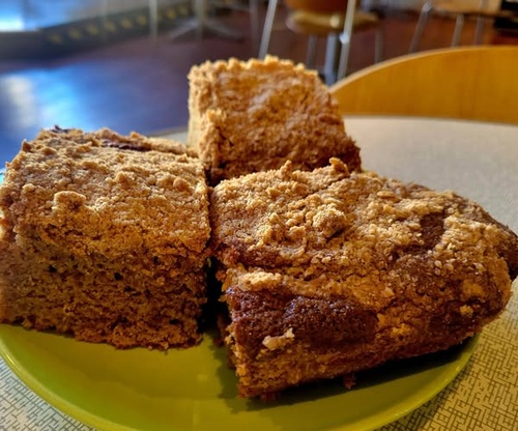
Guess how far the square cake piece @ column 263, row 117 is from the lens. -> 36.8 centimetres.
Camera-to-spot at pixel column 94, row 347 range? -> 31.9 centimetres from the camera.
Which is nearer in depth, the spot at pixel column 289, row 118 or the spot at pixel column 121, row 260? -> It's the spot at pixel column 121, row 260.
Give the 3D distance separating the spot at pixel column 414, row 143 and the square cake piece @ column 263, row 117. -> ~9.3 centimetres
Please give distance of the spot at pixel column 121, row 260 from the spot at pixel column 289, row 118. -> Straight line: 10.4 centimetres.
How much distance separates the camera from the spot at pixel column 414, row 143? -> 42.1 centimetres, roughly.
